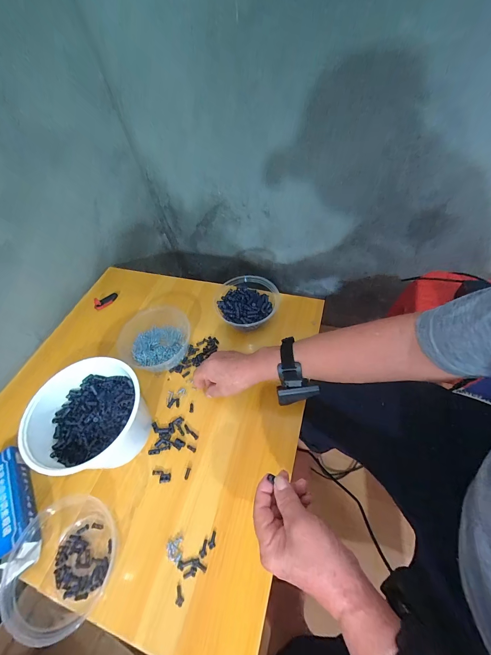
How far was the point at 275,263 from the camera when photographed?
97.0 centimetres

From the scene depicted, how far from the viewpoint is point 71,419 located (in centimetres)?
43.2

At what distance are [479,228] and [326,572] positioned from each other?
0.928 m

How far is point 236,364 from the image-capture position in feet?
1.429

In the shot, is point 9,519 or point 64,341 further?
point 64,341

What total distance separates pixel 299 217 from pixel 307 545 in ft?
2.472

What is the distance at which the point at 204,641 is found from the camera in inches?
12.65

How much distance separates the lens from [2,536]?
374 mm

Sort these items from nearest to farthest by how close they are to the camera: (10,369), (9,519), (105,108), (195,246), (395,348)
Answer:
(395,348) → (9,519) → (10,369) → (105,108) → (195,246)

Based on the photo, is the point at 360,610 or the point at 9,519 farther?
the point at 9,519

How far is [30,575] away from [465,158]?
3.547 ft

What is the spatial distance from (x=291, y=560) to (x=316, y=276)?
33.32 inches

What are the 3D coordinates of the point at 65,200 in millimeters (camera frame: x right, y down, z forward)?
(-413, -292, 619)

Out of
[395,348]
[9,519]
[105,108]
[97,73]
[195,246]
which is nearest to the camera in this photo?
[395,348]

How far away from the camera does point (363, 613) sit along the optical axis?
228 mm

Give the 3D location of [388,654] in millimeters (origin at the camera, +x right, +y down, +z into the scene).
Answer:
(112, 256, 211)

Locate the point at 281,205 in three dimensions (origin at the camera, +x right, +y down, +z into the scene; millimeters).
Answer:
(104, -350, 770)

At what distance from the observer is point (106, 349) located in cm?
60.2

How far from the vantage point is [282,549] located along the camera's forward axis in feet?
0.868

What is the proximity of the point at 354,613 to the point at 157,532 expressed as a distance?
0.272 m

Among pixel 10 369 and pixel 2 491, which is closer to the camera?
pixel 2 491

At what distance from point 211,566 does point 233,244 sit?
0.857m

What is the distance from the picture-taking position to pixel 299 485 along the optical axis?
32.5 centimetres
